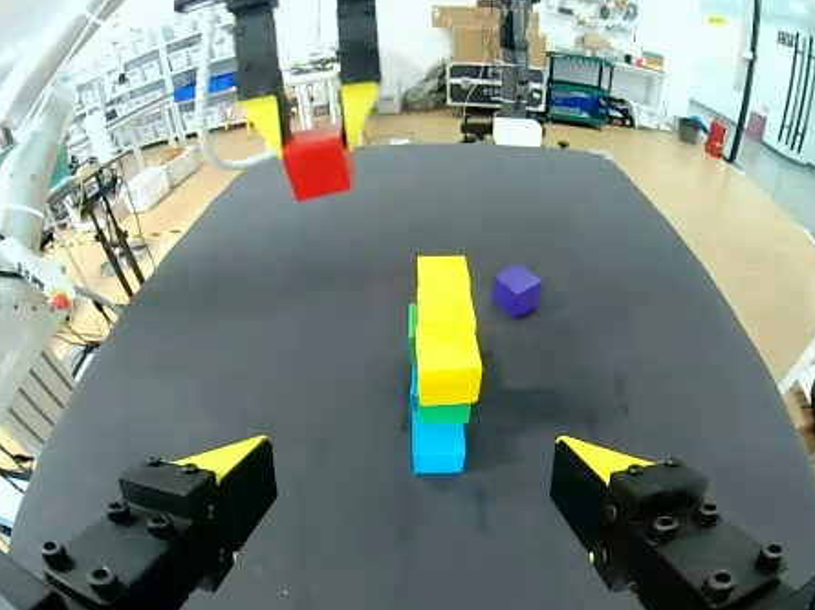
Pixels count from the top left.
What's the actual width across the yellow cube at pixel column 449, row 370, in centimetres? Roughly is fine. 3 centimetres
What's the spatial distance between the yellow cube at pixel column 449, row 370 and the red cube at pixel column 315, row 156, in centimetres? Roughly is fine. 12 centimetres
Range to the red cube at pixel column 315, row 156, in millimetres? 178 millimetres
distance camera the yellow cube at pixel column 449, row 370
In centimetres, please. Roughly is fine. 18 centimetres
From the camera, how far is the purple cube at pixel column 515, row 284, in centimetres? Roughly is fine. 32 centimetres
